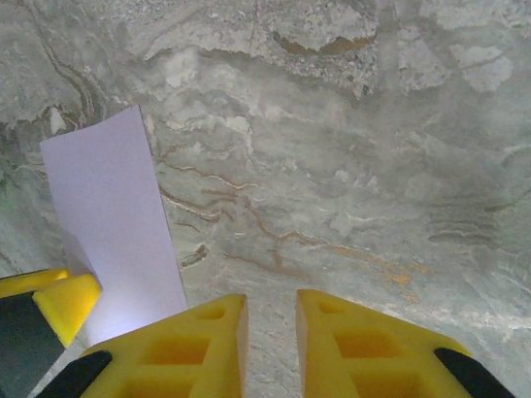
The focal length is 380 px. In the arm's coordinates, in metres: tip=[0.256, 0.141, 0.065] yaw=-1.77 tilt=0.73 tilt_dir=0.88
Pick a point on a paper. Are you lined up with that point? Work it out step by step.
Paper: pixel (116, 215)
Going straight down, the gripper lands at: (363, 250)
Offset right in the picture ~ -0.157 m
Offset up in the picture ~ -0.008 m (measured parallel to the ground, though from here the point appears above the landing spot)
Picture right, in the arm's axes = (cos(yaw), sin(yaw)) = (cos(-1.77), sin(-1.77)) = (-0.198, -0.980)
Picture up, in the arm's axes = (-sin(yaw), cos(yaw)) = (0.980, -0.198)
Move = offset right * picture right + offset up * picture up = -0.157 * (-0.198, -0.980) + (-0.008) * (0.980, -0.198) = (0.023, 0.155) m
Goal = tip + move = (0.256, 0.141) + (0.023, 0.155) = (0.279, 0.296) m
Length of the move = sqrt(0.023**2 + 0.155**2) = 0.157 m
Lined up (within 0.02 m)? 0.157 >= 0.02, so no
